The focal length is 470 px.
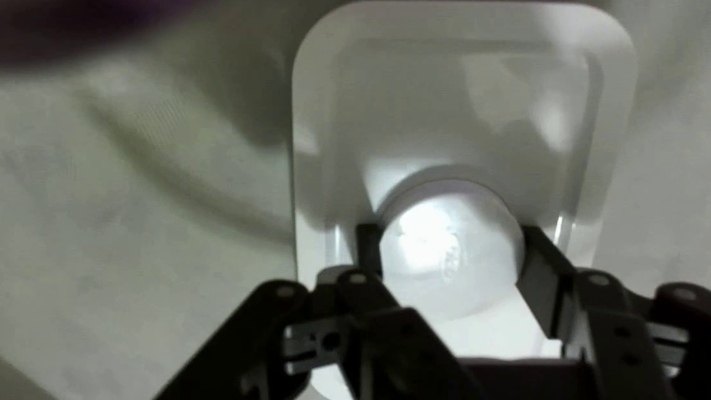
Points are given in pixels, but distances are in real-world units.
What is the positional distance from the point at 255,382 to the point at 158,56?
13.0 cm

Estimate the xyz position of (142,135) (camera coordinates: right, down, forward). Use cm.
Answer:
(-8.3, -2.5, 18.6)

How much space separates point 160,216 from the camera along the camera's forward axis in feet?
0.661

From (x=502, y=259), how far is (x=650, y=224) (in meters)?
0.093

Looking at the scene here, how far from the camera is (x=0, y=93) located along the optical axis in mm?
180

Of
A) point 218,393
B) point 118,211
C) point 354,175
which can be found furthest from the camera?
point 118,211

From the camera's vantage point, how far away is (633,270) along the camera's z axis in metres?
0.215

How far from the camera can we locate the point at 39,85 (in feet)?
0.585

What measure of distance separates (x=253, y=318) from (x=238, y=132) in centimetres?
9.7

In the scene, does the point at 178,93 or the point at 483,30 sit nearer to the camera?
the point at 483,30

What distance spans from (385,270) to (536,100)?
7.4 cm

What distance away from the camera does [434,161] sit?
15.8cm

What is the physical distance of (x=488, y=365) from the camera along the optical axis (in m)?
0.095

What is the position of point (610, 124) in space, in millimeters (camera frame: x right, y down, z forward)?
(82, -24, 150)

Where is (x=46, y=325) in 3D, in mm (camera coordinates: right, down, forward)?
(-145, 59, 225)

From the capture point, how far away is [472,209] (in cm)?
15.2

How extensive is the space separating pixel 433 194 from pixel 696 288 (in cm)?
7.4

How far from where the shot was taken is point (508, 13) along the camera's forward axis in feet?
0.448

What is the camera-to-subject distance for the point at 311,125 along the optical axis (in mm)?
150

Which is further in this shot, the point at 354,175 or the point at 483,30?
the point at 354,175

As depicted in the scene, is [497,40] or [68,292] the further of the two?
[68,292]

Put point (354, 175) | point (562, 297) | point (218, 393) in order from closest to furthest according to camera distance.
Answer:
1. point (218, 393)
2. point (562, 297)
3. point (354, 175)

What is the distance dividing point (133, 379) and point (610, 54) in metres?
0.251
